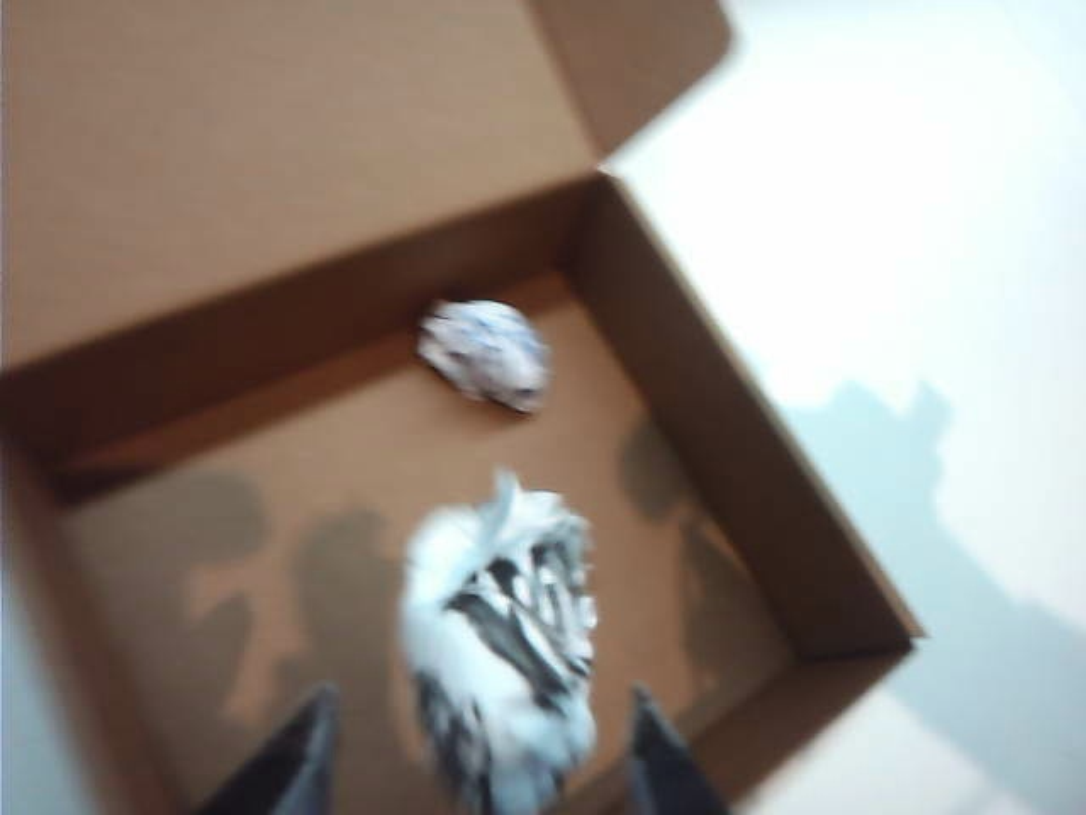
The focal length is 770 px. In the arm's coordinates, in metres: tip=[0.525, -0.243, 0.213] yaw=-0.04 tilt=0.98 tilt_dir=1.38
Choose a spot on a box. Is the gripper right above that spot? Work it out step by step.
Box: pixel (250, 185)
Spot straight below the gripper: (401, 756)
Offset right in the image: about -0.064 m
Offset up in the image: about 0.145 m
Image right, in the arm's axes = (cos(yaw), sin(yaw)) = (cos(-0.04), sin(-0.04)) = (0.999, -0.040)
Image up, in the arm's axes = (-sin(yaw), cos(yaw)) = (0.040, 0.999)
Move = offset right * image right + offset up * image up = -0.064 * (0.999, -0.040) + 0.145 * (0.040, 0.999) = (-0.058, 0.147) m
Goal = tip + move = (0.525, -0.243) + (-0.058, 0.147) = (0.467, -0.096) m
Length of the move = sqrt((-0.058)^2 + 0.147^2) = 0.158 m
Lined up (within 0.02 m)? 0.158 >= 0.02, so no
